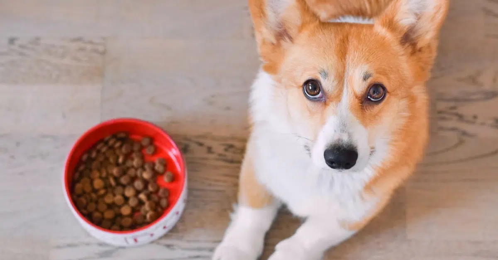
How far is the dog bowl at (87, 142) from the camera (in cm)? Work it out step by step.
Edge pixels: (124, 117), (124, 246)
True size ≈ 16.8 cm
Size in the image = 246 - 117 = 129 px
Focal length ≈ 810 px
Depth = focal length × true size / size in the image = 810 × 16.8 / 129 = 105.5 cm
